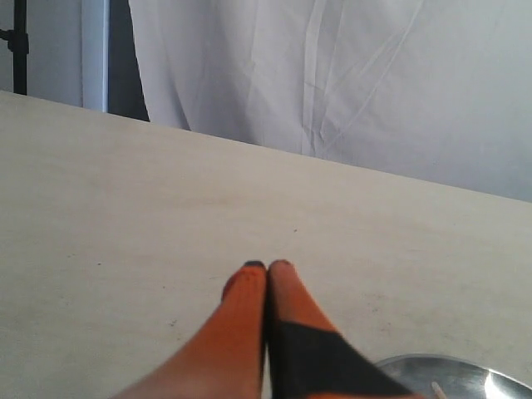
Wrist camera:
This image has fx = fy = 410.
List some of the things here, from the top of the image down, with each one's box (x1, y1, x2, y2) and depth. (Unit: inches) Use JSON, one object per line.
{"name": "white curtain", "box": [130, 0, 532, 201], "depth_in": 30.0}
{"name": "black metal pole", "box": [12, 0, 29, 95], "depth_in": 27.7}
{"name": "metal bowl", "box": [377, 355, 532, 399], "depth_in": 13.0}

